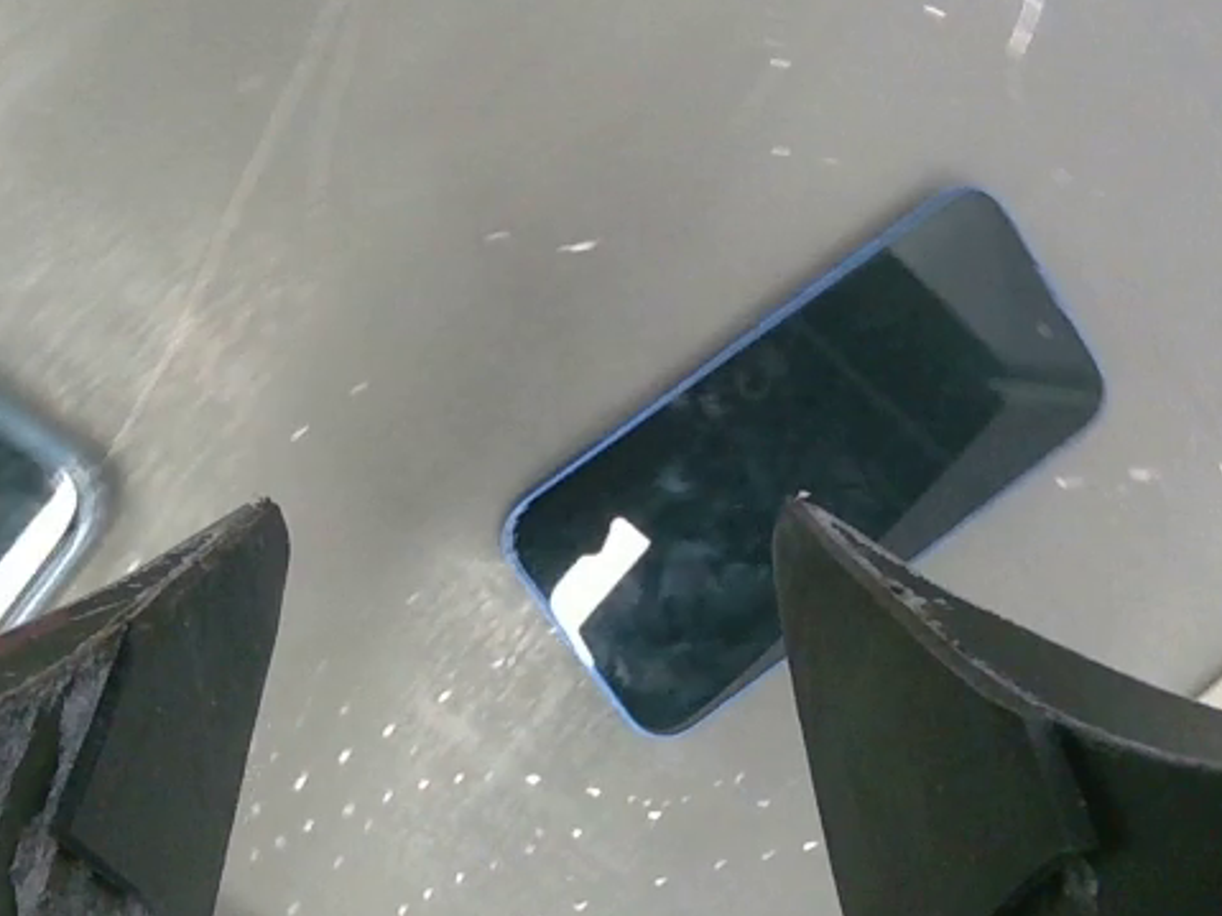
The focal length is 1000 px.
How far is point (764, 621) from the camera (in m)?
0.244
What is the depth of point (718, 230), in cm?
24.0
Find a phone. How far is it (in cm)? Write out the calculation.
Location: (927, 368)
Opposite edges: (569, 640), (1044, 283)
Span in pixels = √((1044 − 569)² + (640 − 283)²) = 594 px
Physical span ≈ 14.7 cm
Depth = focal length × physical span ÷ span in pixels = 1000 × 14.7 ÷ 594 = 24.7 cm
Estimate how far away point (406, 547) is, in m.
0.234
